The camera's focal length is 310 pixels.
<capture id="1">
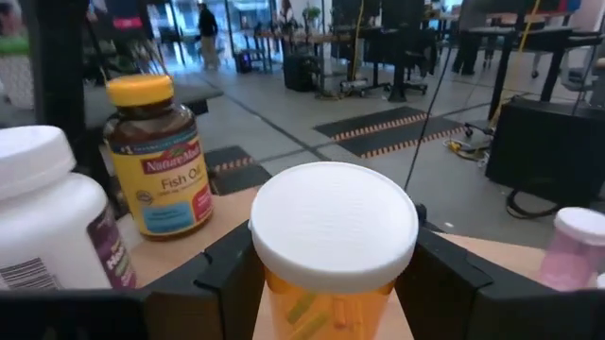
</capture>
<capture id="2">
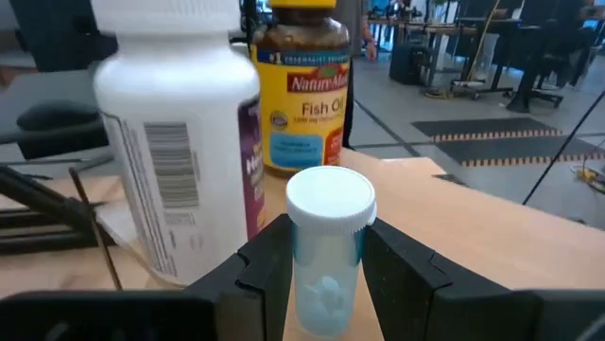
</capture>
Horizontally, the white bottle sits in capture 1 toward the left.
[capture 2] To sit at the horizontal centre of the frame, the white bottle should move right.
